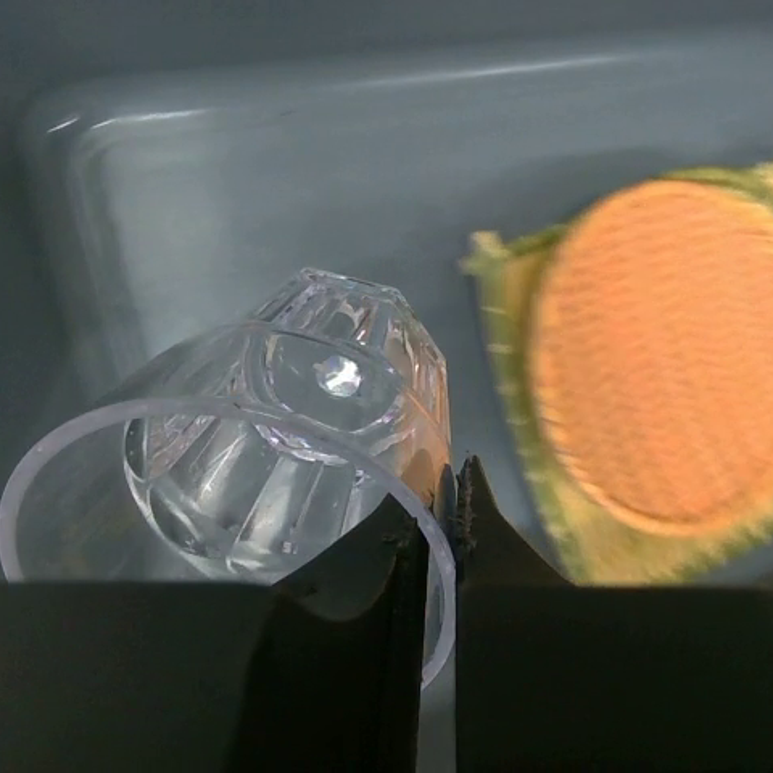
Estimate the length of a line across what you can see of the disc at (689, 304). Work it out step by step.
Real size ≈ 18.5 cm
Endpoints: (621, 519), (727, 188)
Apparent size = √((727 - 621)² + (519 - 188)²) = 348 px
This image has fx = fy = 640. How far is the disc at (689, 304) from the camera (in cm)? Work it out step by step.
Depth = focal length · real size / apparent size = 640 · 18.5 / 348 = 34.0 cm
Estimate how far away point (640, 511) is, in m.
0.340
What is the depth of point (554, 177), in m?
0.329
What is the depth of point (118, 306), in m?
0.271
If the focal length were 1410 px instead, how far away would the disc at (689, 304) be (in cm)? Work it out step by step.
Depth = focal length · real size / apparent size = 1410 · 18.5 / 348 = 75.0 cm
